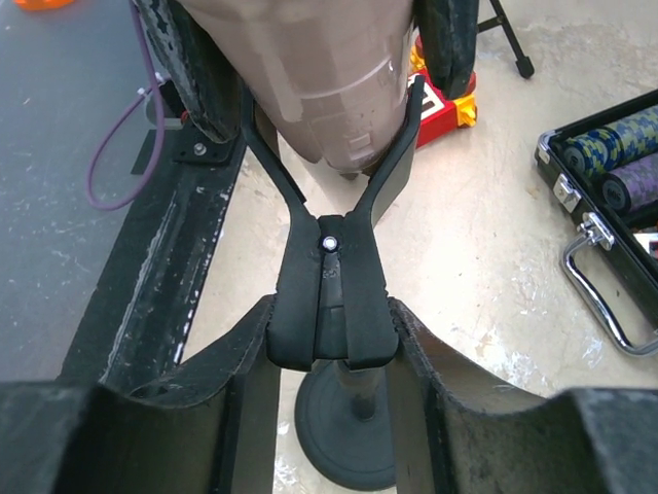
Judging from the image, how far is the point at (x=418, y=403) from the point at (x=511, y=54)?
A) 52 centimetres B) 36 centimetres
A
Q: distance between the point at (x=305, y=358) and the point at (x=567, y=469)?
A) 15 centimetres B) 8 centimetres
B
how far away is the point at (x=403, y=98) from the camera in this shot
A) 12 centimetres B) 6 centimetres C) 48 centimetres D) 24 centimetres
A
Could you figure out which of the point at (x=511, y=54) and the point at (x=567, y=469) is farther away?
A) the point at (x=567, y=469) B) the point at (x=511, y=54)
B
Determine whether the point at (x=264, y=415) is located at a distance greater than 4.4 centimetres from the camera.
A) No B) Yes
B
